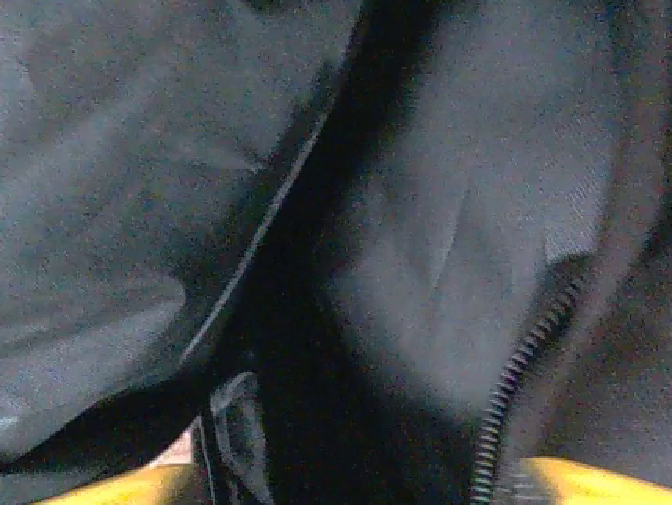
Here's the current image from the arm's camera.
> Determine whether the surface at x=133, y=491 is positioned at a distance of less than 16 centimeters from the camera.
Yes
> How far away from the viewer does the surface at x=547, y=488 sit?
Looks like 7.7 centimeters.
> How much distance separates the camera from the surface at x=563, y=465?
Roughly 8.6 centimeters from the viewpoint.
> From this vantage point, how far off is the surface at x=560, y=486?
About 7.8 centimeters from the camera.
